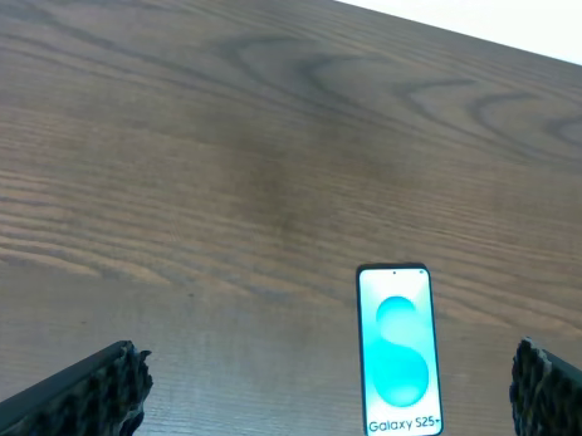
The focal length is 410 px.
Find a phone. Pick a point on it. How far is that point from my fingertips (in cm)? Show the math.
Where the fingertips would meet: at (329, 370), depth ≈ 9.5 cm
Phone: at (401, 396), depth ≈ 37.9 cm
Ahead = object depth - fingertip depth = 37.9 - 9.5 = 28.4 cm
Right of the fingertips ≈ 6.4 cm
Down from the fingertips ≈ 12.4 cm
Total distance = √(ahead² + right² + down²) = √(28.4² + 6.4² + 12.4²) = 31.6 cm
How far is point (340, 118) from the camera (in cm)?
44.1
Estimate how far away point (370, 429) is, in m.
0.37
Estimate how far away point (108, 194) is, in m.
0.37
